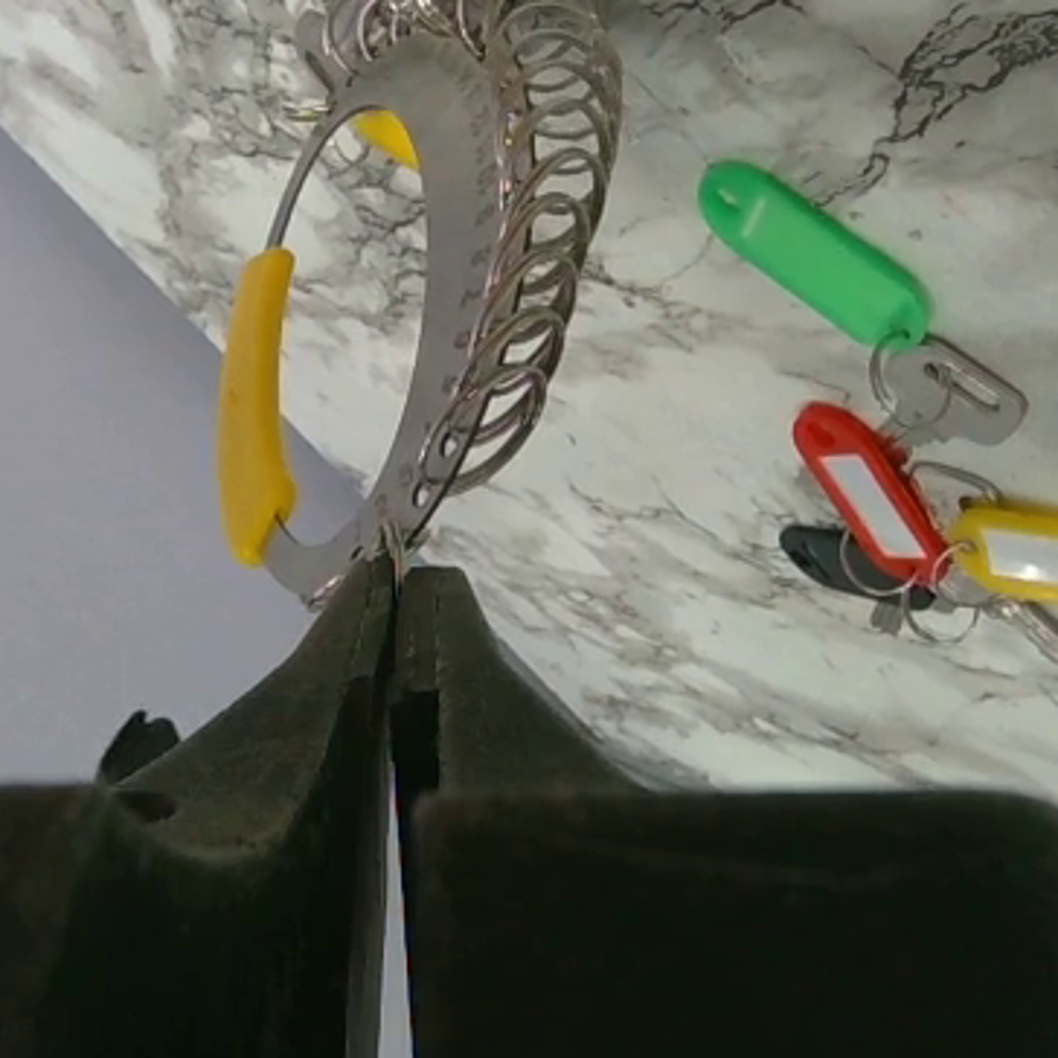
Measuring each object's horizontal distance from the right edge of the image, which is closer, the yellow tag near (1030, 553) or the green-tagged key near (832, 268)? Answer: The yellow tag
If you walked around to the far side and faced the camera, would the yellow tag near (1030, 553) be on your left or right relative to the red-tagged key near (850, 457)? Answer: Left
